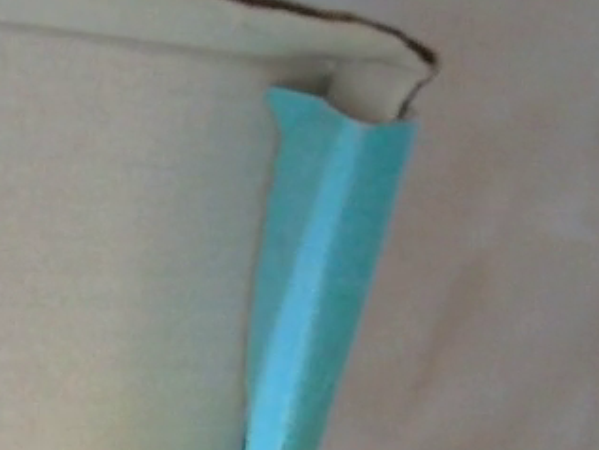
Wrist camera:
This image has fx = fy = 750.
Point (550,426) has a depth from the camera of 118 mm.
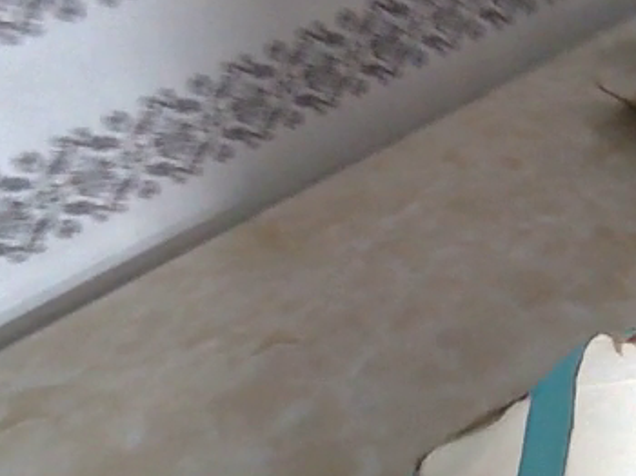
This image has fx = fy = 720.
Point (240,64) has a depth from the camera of 501 mm.
